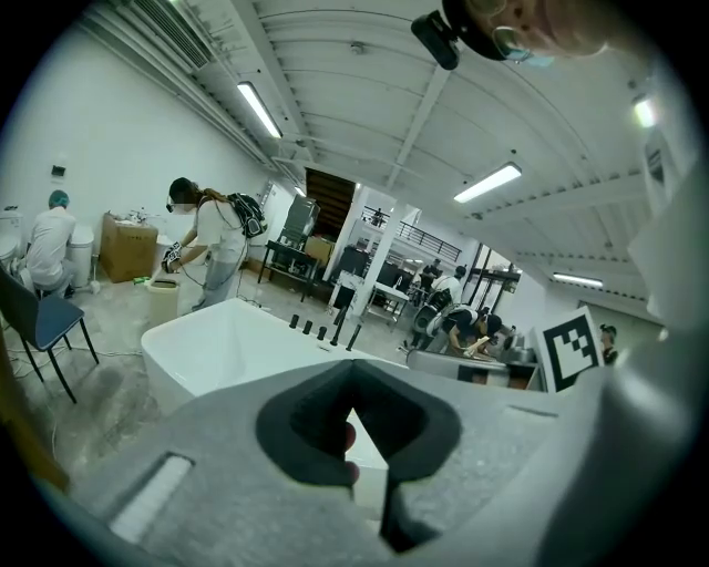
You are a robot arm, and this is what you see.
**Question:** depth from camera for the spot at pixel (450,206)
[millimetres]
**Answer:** 3150 mm

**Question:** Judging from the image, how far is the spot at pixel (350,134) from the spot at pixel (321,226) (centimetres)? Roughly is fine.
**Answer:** 323 cm

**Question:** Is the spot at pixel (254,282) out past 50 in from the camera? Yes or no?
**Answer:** yes

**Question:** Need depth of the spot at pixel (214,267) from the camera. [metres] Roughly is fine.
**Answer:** 1.20 m

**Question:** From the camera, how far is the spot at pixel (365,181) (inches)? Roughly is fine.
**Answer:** 123 in

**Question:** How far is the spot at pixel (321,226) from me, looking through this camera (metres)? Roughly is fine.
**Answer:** 5.13 m

